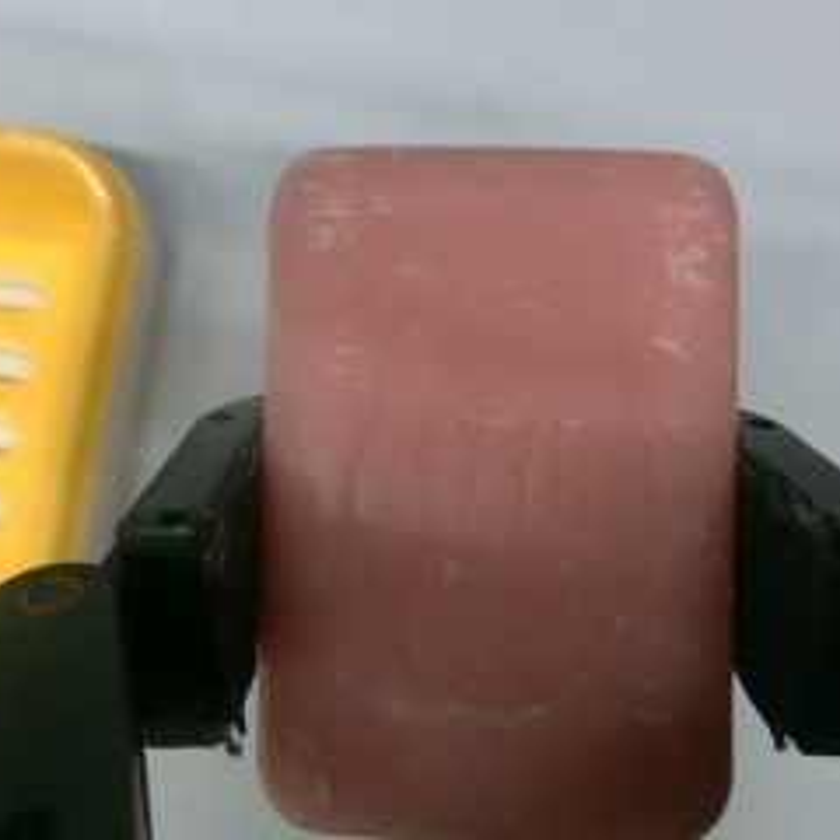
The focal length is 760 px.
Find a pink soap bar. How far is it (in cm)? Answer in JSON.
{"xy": [498, 491], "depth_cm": 7.1}
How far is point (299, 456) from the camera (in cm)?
7.3
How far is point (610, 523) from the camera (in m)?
0.07
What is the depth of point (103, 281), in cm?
15.8
